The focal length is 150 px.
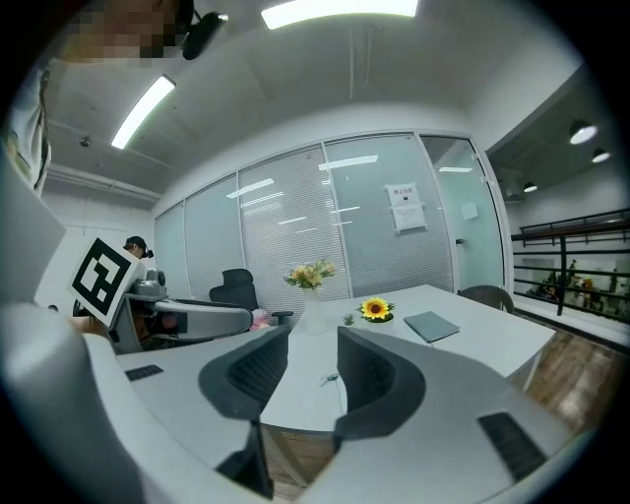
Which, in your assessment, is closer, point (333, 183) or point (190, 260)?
point (333, 183)

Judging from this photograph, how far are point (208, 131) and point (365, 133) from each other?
96.66 inches

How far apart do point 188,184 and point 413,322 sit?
119.57 inches

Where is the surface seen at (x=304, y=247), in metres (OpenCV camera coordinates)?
(-0.078, -0.064, 1.486)

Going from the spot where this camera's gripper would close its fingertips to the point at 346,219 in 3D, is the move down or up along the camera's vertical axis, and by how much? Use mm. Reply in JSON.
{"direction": "up", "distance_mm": 397}

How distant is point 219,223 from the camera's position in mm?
1683

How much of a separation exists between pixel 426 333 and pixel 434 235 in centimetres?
124.4

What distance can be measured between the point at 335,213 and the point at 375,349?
57.27 inches

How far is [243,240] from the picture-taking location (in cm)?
161.4

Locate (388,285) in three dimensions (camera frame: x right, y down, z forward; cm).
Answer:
(73.9, 31.2, 133.6)

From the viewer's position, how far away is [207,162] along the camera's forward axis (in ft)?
5.69

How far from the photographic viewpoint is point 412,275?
129.2 cm

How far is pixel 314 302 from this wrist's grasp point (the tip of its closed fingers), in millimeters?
602

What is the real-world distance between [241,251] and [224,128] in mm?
1975

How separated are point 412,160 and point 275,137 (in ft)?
5.41

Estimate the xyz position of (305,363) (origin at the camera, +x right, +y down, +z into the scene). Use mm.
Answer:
(-24, 388, 455)

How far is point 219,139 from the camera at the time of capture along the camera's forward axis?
169.6 cm

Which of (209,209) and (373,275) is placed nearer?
(373,275)

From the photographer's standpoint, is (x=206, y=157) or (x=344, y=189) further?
(x=206, y=157)

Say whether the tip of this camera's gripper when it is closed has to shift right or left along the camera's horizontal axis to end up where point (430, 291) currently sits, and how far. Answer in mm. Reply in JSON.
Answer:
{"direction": "right", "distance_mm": 828}

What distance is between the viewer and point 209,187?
1721 millimetres

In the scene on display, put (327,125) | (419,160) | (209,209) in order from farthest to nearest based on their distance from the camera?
(209,209) > (327,125) > (419,160)

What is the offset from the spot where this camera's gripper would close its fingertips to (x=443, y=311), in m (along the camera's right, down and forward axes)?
(0.642, 0.226, 0.448)

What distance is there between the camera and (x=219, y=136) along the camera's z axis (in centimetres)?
169.7

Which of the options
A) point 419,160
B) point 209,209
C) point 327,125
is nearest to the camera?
point 419,160

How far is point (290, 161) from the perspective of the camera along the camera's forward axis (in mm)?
1524

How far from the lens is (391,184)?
133.6cm
